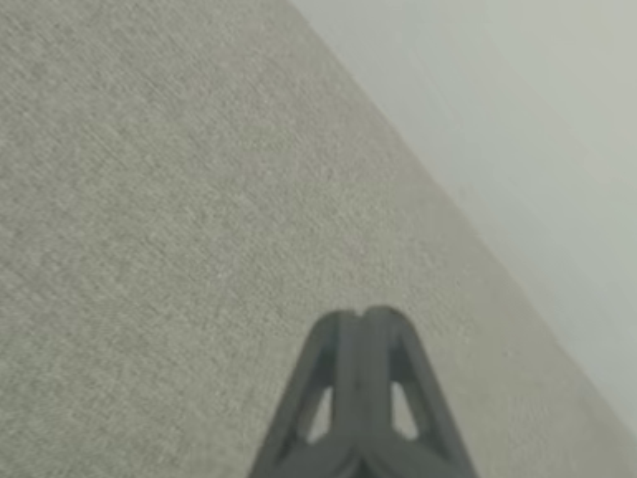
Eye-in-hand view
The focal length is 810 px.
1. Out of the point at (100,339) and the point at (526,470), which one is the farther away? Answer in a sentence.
The point at (526,470) is further away.
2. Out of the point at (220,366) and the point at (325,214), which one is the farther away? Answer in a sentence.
The point at (325,214) is further away.
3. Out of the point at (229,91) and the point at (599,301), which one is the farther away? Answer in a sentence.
The point at (599,301) is further away.
